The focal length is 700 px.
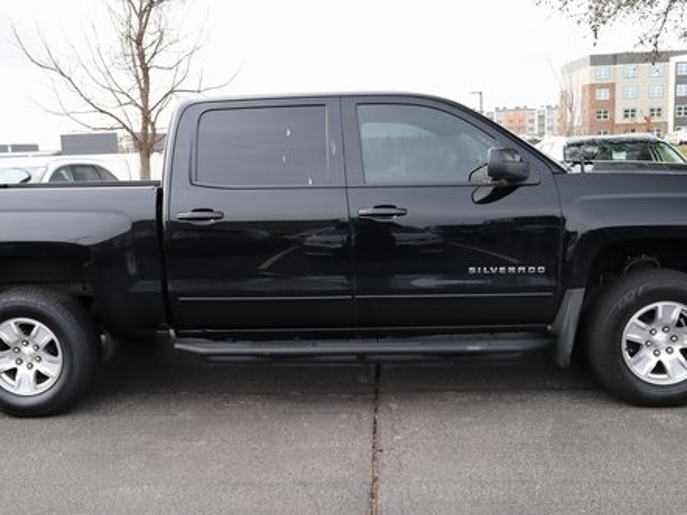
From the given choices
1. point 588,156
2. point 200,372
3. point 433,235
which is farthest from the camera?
point 588,156

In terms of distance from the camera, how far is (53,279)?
4.49 m

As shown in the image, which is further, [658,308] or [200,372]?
[200,372]

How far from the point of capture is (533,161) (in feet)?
13.7

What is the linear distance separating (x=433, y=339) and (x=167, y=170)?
1.90 meters

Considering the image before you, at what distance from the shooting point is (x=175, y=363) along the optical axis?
5415 mm

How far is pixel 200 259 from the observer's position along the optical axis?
13.5 ft

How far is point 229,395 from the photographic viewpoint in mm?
4666

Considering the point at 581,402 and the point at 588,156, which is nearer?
the point at 581,402

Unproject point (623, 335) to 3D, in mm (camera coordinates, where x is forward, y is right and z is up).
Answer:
(4208, 1649, -457)

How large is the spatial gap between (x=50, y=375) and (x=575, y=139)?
9634 millimetres

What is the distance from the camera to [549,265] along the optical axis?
13.6 ft

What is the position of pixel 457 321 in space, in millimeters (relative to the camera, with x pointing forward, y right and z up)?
(4255, 681, -382)

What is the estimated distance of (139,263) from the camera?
414cm

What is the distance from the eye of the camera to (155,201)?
4.14 metres

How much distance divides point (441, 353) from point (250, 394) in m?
1.38

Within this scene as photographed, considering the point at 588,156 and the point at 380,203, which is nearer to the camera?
the point at 380,203

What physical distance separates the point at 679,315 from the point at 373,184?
1.97m

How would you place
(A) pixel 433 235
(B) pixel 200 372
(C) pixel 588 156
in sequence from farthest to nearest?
(C) pixel 588 156 → (B) pixel 200 372 → (A) pixel 433 235

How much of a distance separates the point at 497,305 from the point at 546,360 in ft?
4.36

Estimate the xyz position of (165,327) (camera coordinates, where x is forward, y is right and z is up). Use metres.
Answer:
(4.31, -1.10, -0.43)

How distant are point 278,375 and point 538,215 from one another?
7.08 feet

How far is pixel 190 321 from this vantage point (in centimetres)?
426
